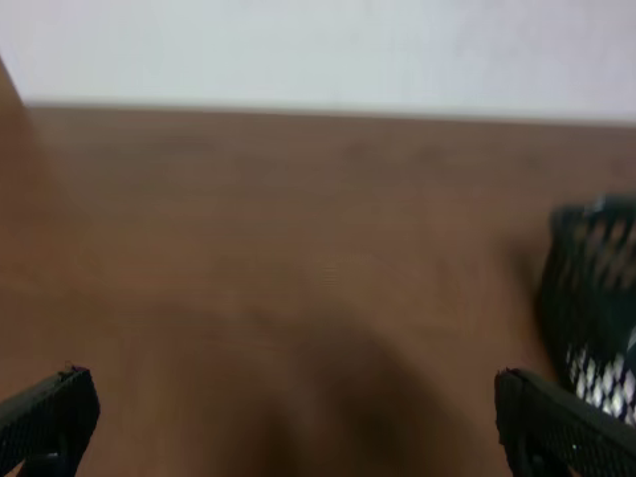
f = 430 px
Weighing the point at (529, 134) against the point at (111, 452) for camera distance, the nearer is the point at (111, 452).
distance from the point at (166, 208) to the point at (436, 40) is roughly 36.8 cm
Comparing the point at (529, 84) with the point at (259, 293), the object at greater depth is the point at (529, 84).
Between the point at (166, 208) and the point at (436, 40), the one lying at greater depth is the point at (436, 40).
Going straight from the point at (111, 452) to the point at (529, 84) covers 57.6 cm.
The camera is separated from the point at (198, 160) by 50.3 cm.
